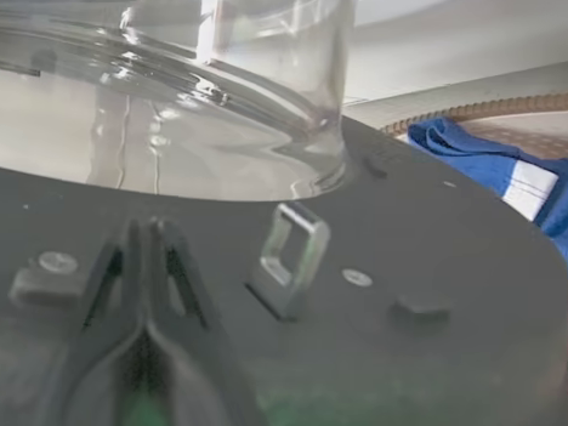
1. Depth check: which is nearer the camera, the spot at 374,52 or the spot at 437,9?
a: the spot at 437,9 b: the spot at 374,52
a
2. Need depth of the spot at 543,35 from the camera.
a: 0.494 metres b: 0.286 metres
a
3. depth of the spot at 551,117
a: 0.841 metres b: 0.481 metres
b
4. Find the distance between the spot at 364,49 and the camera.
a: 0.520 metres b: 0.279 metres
a
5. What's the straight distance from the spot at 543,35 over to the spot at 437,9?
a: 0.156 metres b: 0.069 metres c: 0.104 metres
c
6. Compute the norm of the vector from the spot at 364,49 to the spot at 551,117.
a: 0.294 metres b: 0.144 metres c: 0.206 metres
b
